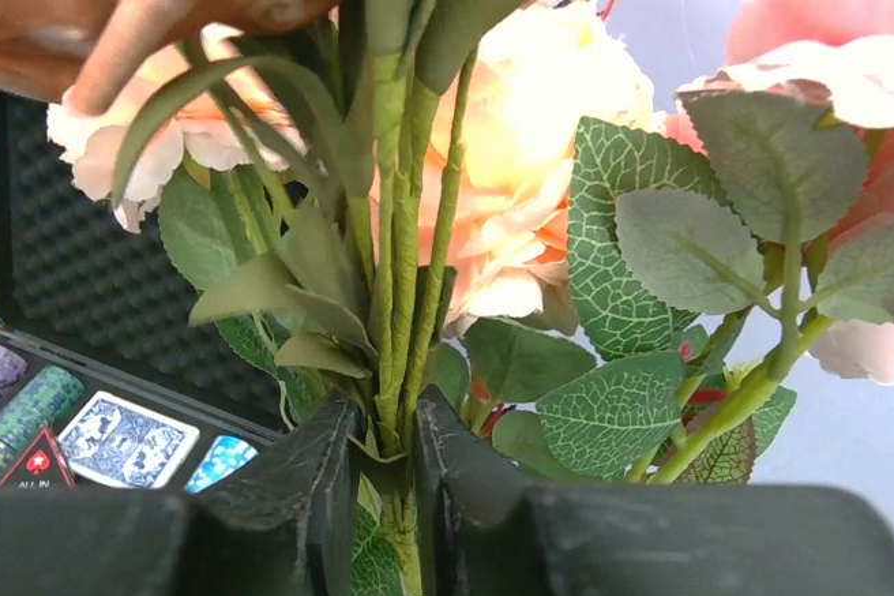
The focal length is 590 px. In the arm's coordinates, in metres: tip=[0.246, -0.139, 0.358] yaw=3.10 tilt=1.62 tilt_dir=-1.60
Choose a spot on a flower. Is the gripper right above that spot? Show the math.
Flower: at (195, 132)
Where the gripper would land: (385, 395)
Error right in the picture ≈ -0.050 m
Error up in the picture ≈ 0.041 m
Picture right, in the arm's axes = (cos(yaw), sin(yaw)) = (cos(3.10), sin(3.10)) = (-0.999, 0.042)
Picture up, in the arm's axes = (-sin(yaw), cos(yaw)) = (-0.042, -0.999)
Move = error right × picture right + error up × picture up = -0.050 × (-0.999, 0.042) + 0.041 × (-0.042, -0.999) = (0.048, -0.043) m
Target = tip + move = (0.246, -0.139) + (0.048, -0.043) = (0.294, -0.182) m
Distance to move = √(0.048² + (-0.043)²) = 0.064 m
Lined up (within 0.02 m)? 0.064 ≥ 0.02, so no
